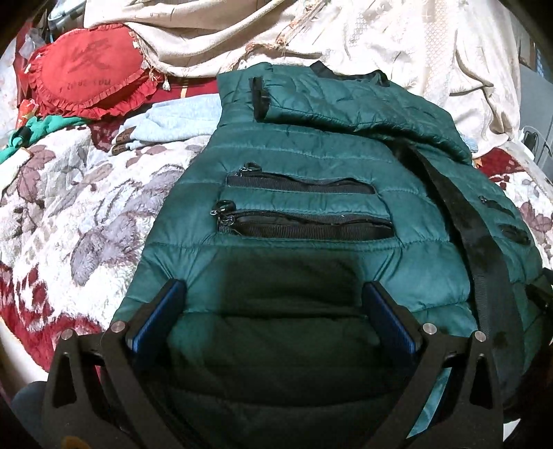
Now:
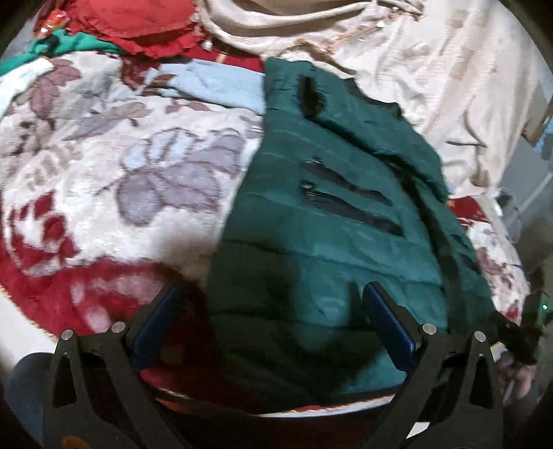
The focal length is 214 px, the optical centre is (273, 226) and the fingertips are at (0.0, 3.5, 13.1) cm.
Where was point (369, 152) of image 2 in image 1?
[348, 132]
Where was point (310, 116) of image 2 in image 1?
[259, 117]
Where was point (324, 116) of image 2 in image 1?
[273, 111]
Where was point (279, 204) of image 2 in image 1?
[179, 247]
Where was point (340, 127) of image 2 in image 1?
[294, 115]
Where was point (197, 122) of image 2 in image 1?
[146, 167]
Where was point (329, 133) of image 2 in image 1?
[286, 127]
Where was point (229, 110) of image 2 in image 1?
[183, 142]
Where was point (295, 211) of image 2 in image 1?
[200, 250]
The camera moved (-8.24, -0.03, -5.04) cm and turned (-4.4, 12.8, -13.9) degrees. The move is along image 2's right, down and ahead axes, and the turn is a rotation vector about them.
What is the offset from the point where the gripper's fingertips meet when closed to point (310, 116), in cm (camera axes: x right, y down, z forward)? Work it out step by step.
Same point in image 1: (259, 117)
Lens distortion: large, but it mostly cancels out here
Corrected for the turn = (259, 117) rotated by (4.4, -12.8, 13.9) degrees = (239, 86)
Parallax in x = 239 − 310 = -71 px
Pixels from centre = 239 − 273 = -34 px
Depth = (focal length × move right − pixels from centre × move ahead) / parallax = (214 × (-8.24) − (-34) × (-5.04)) / (-71) = (-1763.36 − 171.36) / (-71) = -1934.72 / (-71) = 27.2 cm
Right of the camera ≈ 5.2 cm
Down from the camera ≈ -15.8 cm
From the fingertips = (right, down, depth) − fingertips = (5.2, -15.8, 27.2) − (0.0, 3.5, 13.1) = (5.2, -19.3, 14.1) cm
Between the fingers? no
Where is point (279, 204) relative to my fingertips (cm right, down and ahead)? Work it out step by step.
Same point in image 1: (179, 247)
Lens distortion: small
Corrected for the turn = (179, 247) rotated by (4.4, -12.8, 13.9) degrees = (114, 200)
Parallax in x = 114 − 279 = -165 px
Pixels from centre = 114 − 273 = -159 px
Depth = (focal length × move right − pixels from centre × move ahead) / parallax = (214 × (-8.24) − (-159) × (-5.04)) / (-165) = (-1763.36 − 801.36) / (-165) = -2564.72 / (-165) = 15.5 cm
Right of the camera = (x − centre x) × depth / focal length = (279 − 273) × 15.5 / 214 = 0.4 cm
Down from the camera = (y − centre y) × depth / focal length = (204 − 226) × 15.5 / 214 = -1.6 cm
From the fingertips = (right, down, depth) − fingertips = (0.4, -1.6, 15.5) − (0.0, 3.5, 13.1) = (0.4, -5.1, 2.4) cm
Between the fingers? no
